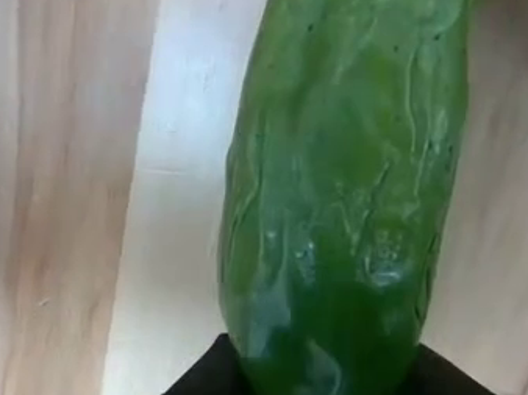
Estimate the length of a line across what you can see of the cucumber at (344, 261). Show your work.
Real size ≈ 3.5 cm
Opposite edges: (220, 238), (433, 278)
Size in pixels = √((433 - 220)² + (278 - 238)²) = 217 px
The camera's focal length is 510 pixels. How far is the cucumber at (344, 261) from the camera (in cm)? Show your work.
Depth = focal length · real size / size in pixels = 510 · 3.5 / 217 = 8.2 cm
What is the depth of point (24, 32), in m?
0.103
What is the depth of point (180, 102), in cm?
10.5
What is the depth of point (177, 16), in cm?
9.9
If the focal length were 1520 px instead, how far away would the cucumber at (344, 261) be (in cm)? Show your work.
Depth = focal length · real size / size in pixels = 1520 · 3.5 / 217 = 24.5 cm
